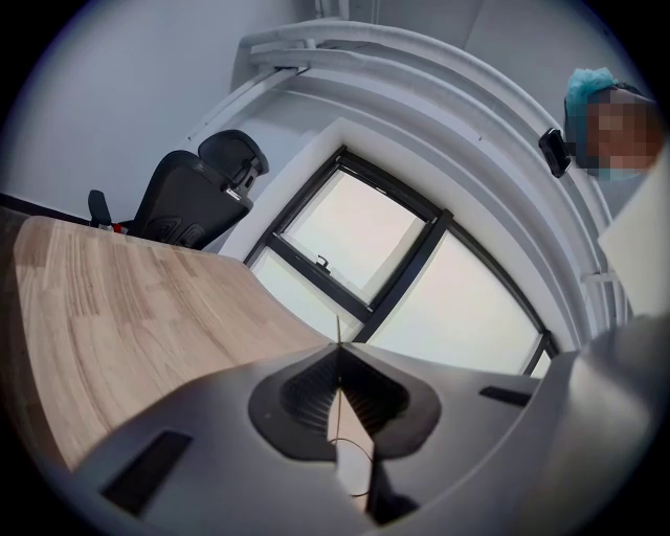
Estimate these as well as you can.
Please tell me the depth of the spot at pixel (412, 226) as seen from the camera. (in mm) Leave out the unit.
970
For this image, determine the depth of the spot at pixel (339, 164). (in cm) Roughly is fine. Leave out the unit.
99
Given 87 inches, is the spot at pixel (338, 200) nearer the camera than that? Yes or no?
Yes
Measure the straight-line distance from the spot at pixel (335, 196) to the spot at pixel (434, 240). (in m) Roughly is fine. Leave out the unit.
0.71
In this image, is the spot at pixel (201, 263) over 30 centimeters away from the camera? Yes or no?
Yes
